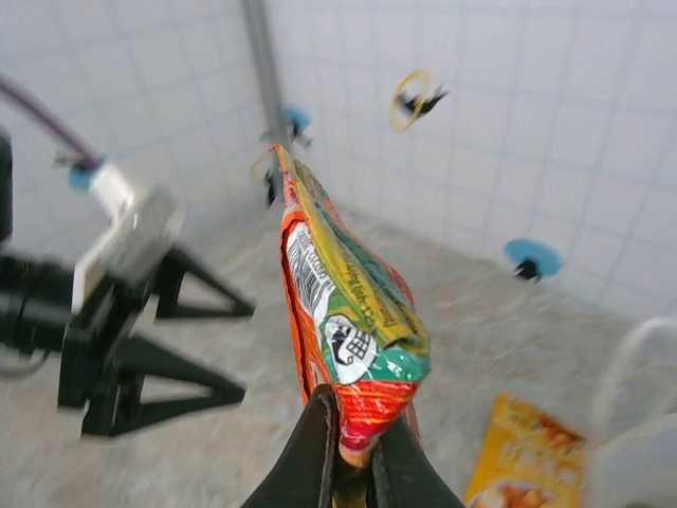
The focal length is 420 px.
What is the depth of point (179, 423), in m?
0.516
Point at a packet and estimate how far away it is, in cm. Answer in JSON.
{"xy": [530, 466], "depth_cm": 41.7}
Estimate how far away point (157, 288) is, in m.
0.312
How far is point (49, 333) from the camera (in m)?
0.239
